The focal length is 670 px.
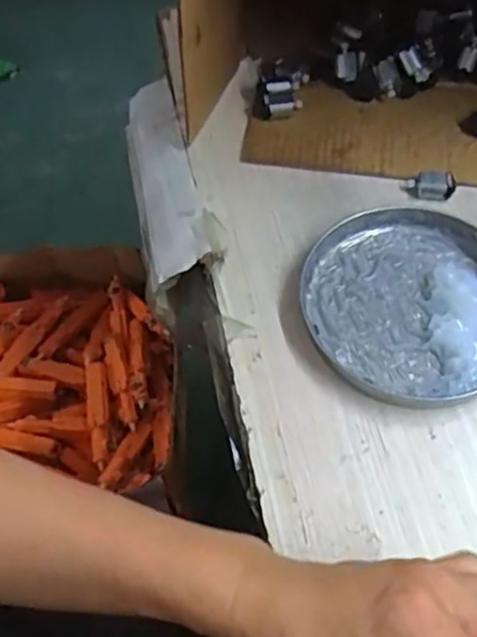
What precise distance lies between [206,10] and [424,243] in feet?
0.741

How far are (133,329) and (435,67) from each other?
18.63 inches

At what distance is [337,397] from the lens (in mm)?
408

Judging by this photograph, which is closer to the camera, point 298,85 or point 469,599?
point 469,599

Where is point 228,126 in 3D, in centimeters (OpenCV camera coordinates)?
(-0.8, -15.5, 53.1)

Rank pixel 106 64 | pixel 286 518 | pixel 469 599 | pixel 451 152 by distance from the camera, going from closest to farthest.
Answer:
1. pixel 469 599
2. pixel 286 518
3. pixel 451 152
4. pixel 106 64

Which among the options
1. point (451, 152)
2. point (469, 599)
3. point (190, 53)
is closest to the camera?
point (469, 599)

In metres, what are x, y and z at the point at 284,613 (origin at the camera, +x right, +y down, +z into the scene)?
(0.018, 0.111, 0.257)

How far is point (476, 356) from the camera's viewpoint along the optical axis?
400 millimetres

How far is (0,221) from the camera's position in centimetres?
161.9

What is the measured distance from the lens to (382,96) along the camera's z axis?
20.98 inches

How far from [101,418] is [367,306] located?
41.7cm

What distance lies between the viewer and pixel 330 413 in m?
0.401

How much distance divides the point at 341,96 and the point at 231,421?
0.293 meters

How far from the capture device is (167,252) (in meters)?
0.471

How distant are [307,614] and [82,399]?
0.584 meters

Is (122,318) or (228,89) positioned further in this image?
(122,318)

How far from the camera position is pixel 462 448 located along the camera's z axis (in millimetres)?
387

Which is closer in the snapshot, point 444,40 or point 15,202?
point 444,40

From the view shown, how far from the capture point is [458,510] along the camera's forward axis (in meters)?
0.370

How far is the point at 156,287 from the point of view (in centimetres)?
47.4

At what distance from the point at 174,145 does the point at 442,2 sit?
272 millimetres

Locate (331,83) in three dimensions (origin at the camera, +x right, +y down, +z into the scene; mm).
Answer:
(78, -197, 545)
